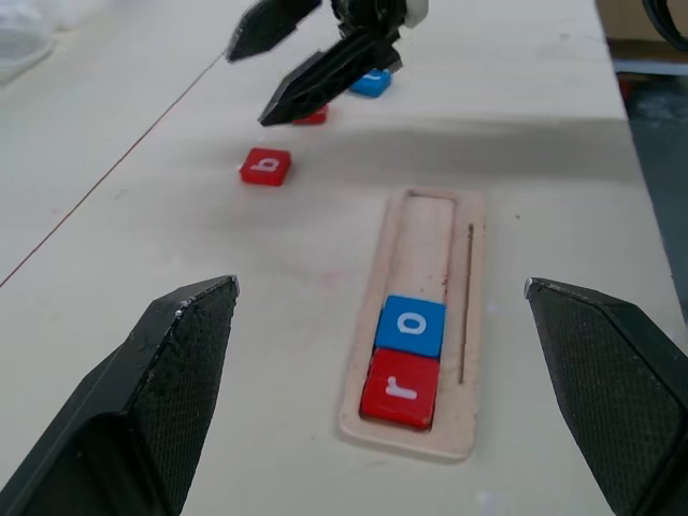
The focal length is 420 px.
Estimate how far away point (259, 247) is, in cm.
25.1
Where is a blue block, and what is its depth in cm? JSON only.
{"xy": [412, 323], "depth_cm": 20.8}
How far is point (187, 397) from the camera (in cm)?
7.2
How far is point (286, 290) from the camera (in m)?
0.230
